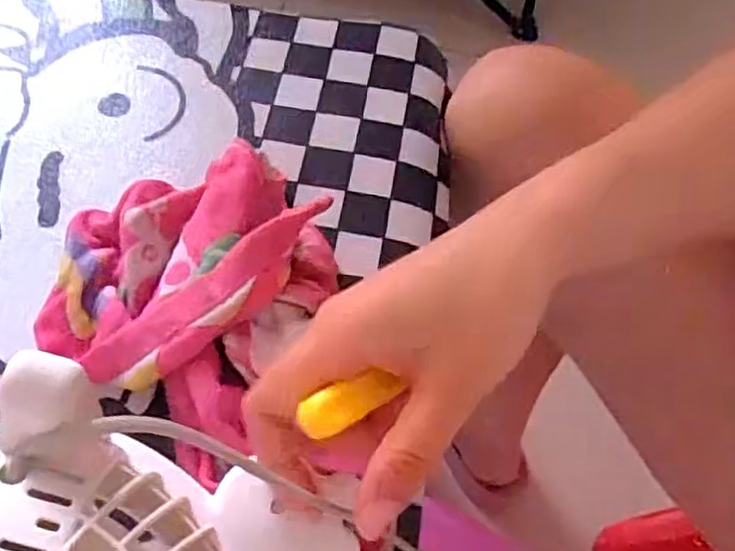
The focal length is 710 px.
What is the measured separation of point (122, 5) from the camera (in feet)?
1.524

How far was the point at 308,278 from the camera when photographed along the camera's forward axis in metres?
0.349

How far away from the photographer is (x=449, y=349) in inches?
9.92

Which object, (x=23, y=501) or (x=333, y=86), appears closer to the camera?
(x=23, y=501)

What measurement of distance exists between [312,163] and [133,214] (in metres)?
0.118

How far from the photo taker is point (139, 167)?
398 millimetres

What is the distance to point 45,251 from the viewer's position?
36.6 cm

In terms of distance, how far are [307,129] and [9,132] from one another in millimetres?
175

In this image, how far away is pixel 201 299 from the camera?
0.308 meters

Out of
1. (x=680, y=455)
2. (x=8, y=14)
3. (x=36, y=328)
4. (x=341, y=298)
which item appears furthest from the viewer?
(x=680, y=455)

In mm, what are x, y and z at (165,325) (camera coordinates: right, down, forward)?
(-90, 22, 310)

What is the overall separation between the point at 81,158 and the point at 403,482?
0.272 m

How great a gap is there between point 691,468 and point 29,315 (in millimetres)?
428

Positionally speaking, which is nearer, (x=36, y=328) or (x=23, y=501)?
(x=23, y=501)

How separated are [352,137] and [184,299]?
16.6 cm

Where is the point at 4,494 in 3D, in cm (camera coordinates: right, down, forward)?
(-9.6, 5.8, 18.1)

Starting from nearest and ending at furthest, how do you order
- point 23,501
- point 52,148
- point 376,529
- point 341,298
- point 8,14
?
point 23,501
point 376,529
point 341,298
point 52,148
point 8,14

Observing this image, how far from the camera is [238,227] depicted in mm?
335

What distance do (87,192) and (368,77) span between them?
0.624ft

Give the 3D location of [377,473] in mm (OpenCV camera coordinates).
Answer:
(3, 68, 243)

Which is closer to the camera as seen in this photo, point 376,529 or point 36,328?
point 376,529

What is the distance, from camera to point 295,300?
0.322 metres

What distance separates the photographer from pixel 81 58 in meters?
0.437
